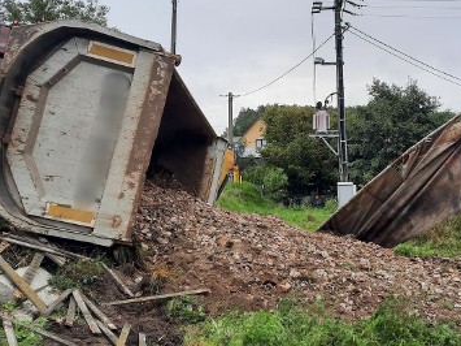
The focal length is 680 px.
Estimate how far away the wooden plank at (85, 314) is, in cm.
504.7
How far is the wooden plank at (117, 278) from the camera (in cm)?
569.3
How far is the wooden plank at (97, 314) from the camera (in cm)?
509.8
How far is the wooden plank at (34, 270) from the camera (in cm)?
550.8
